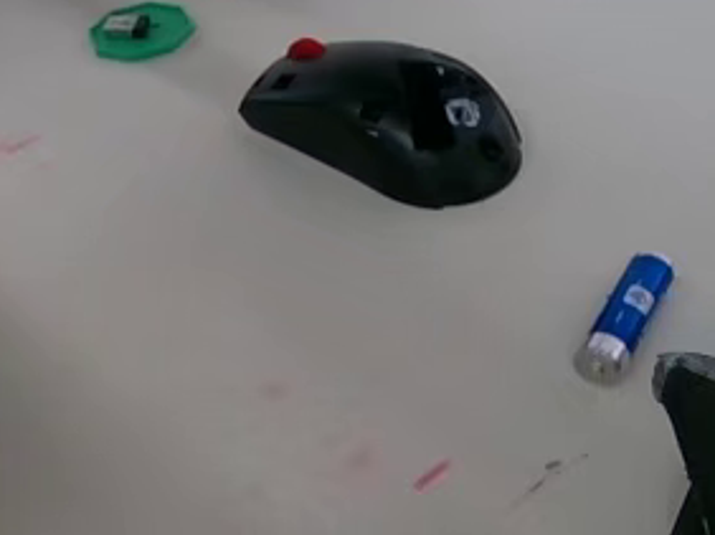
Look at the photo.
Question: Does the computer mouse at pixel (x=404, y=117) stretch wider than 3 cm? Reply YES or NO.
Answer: YES

